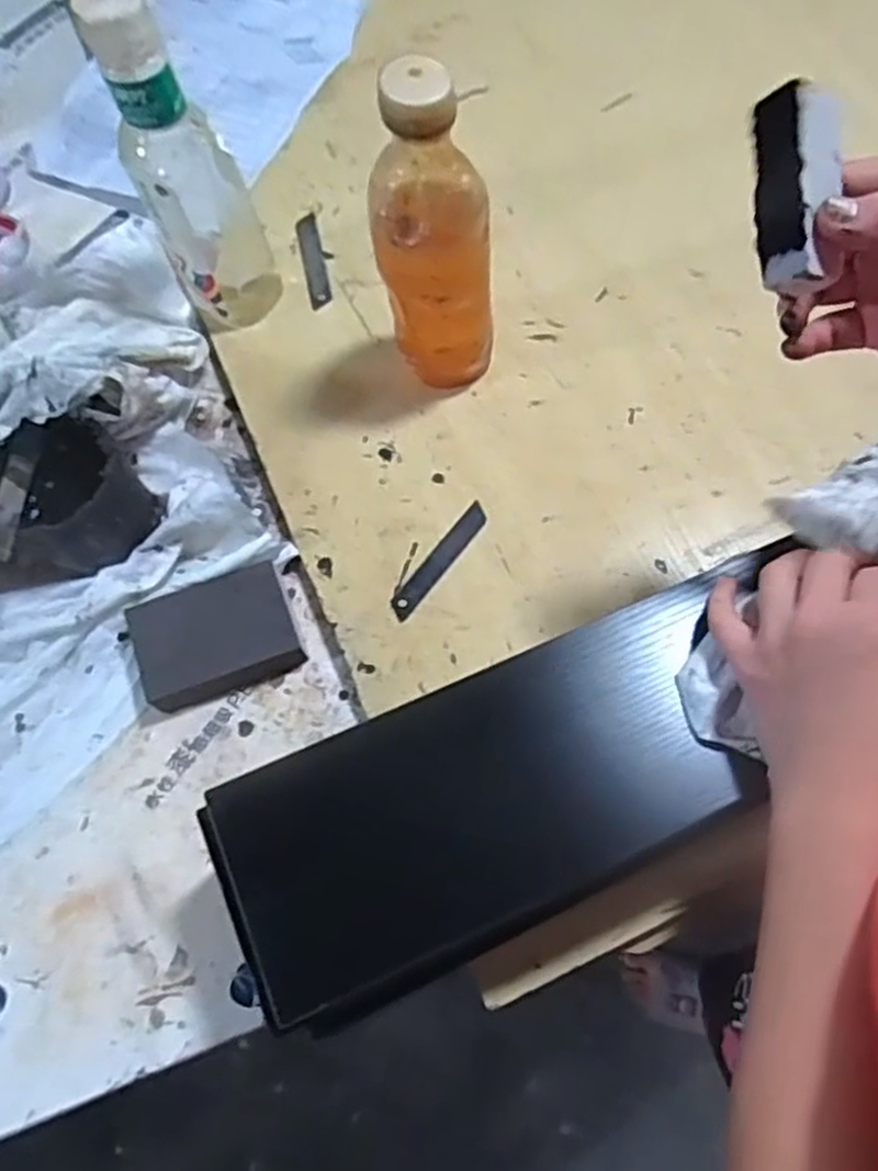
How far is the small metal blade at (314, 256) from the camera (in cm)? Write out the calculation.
Edges: (304, 215), (325, 308)
Actual size ≈ 7.7 cm
Size in the image = sqrt((325 - 304)^2 + (308 - 215)^2) = 95 px
Focal length ≈ 780 px
Depth = focal length * actual size / size in the image = 780 * 7.7 / 95 = 63.2 cm
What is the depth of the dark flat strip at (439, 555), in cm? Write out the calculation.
Edges: (483, 507), (393, 613)
Actual size ≈ 9.6 cm
Size in the image = sqrt((483 - 393)^2 + (613 - 507)^2) = 139 px
Depth = focal length * actual size / size in the image = 780 * 9.6 / 139 = 53.9 cm
